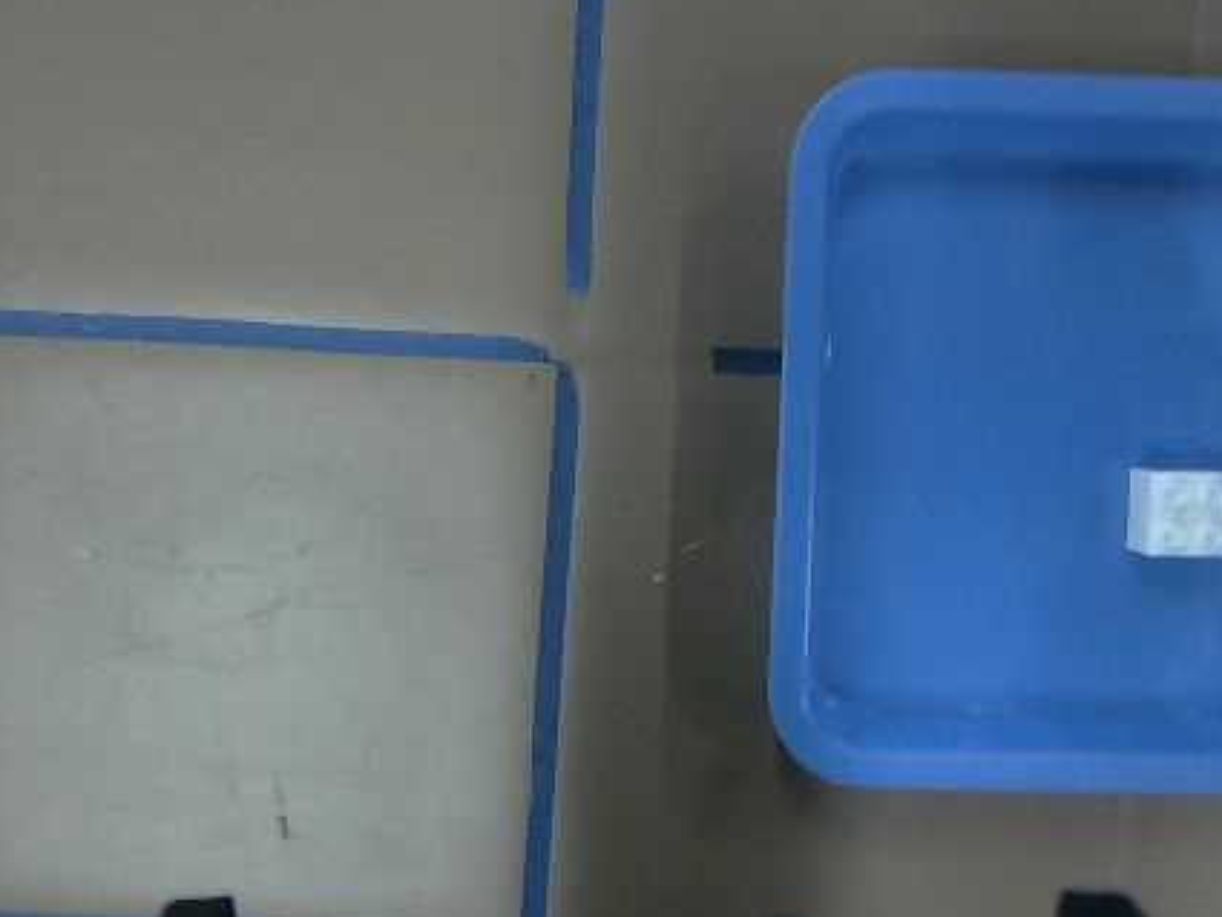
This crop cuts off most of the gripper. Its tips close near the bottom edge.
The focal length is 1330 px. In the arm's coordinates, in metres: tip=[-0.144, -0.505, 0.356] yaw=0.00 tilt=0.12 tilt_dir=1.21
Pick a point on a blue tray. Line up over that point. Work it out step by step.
Blue tray: pixel (1065, 283)
Where the gripper would land: (550, 574)
Offset right in the image ≈ 0.207 m
Offset up in the image ≈ 0.113 m
Image right, in the arm's axes = (cos(yaw), sin(yaw)) = (cos(0.00), sin(0.00)) = (1.000, 0.000)
Image up, in the arm's axes = (-sin(yaw), cos(yaw)) = (0.000, 1.000)
Move = offset right × image right + offset up × image up = 0.207 × (1.000, 0.000) + 0.113 × (0.000, 1.000) = (0.207, 0.113) m
New position = tip + move = (-0.144, -0.505) + (0.207, 0.113) = (0.063, -0.392) m
Length of the move = √(0.207² + 0.113²) = 0.236 m
Lined up before the move (within 0.02 m)? 0.236 ≥ 0.02, so no
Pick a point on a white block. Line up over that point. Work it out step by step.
White block: pixel (1180, 513)
Where the gripper would land: (550, 574)
Offset right in the image ≈ 0.244 m
Offset up in the image ≈ 0.021 m
Image right, in the arm's axes = (cos(yaw), sin(yaw)) = (cos(0.00), sin(0.00)) = (1.000, 0.000)
Image up, in the arm's axes = (-sin(yaw), cos(yaw)) = (0.000, 1.000)
Move = offset right × image right + offset up × image up = 0.244 × (1.000, 0.000) + 0.021 × (0.000, 1.000) = (0.244, 0.021) m
New position = tip + move = (-0.144, -0.505) + (0.244, 0.021) = (0.100, -0.484) m
Length of the move = √(0.244² + 0.021²) = 0.245 m
Lined up before the move (within 0.02 m)? 0.245 ≥ 0.02, so no
